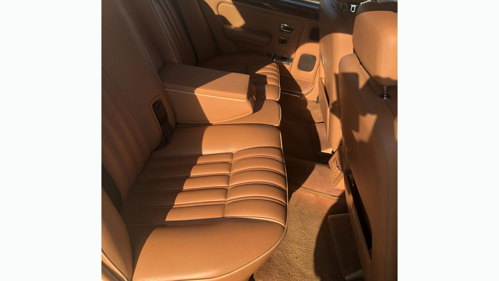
Prompt: Farther one, the rear seat cushion at (252, 68) or the spot at (228, 176)?
Response: It's the rear seat cushion at (252, 68).

Prompt: What's the as-the-crow-flies distance from the rear seat cushion at (252, 68) to the armrest cushion at (207, 94), in meters?
Response: Somewhere around 0.61 m.

Prompt: Tell me how far into the scene the armrest cushion at (207, 94) sits, measured from the camera. Answer in meters.
Response: 1.95 m, roughly.

Prompt: closest to cam between the spot at (310, 91) and the spot at (179, 190)?
Response: It's the spot at (179, 190).

Prompt: From where this photo was taken, how far away is the spot at (310, 26), in meters?
Response: Maybe 2.61 m.

Prompt: If I drew a straight line from the spot at (310, 91) to the spot at (310, 26), how long would it be, in meters?
Response: Roughly 0.41 m in a straight line.

